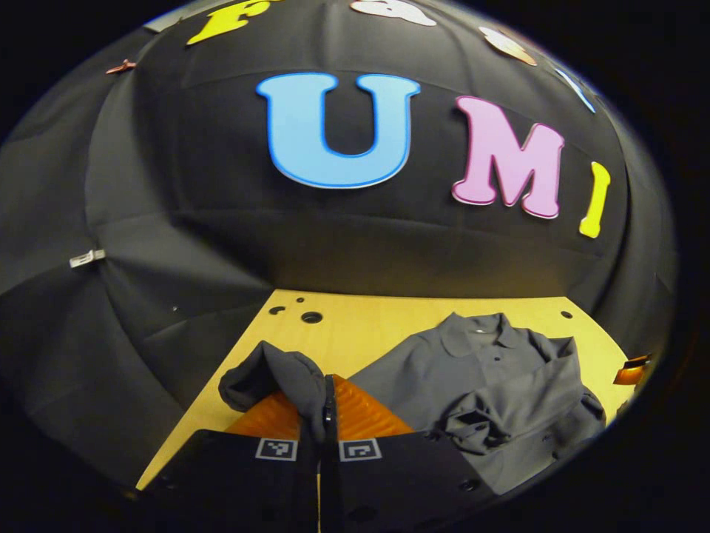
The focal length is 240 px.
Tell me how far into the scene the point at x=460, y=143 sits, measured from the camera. Roughly 41.6 centimetres
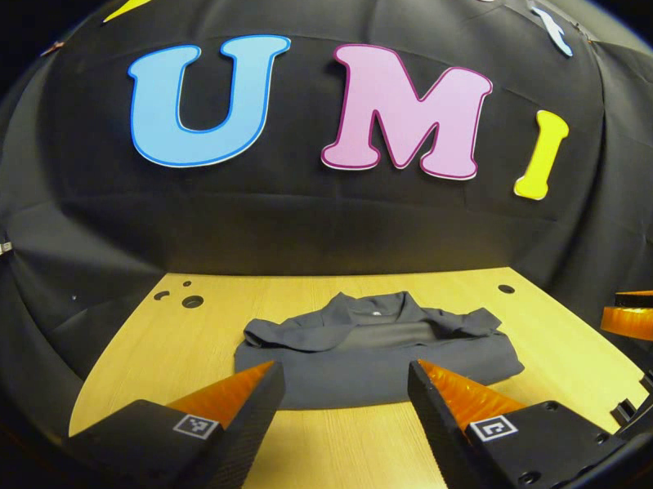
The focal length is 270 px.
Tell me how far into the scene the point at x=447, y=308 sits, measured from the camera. Roughly 55.2 centimetres
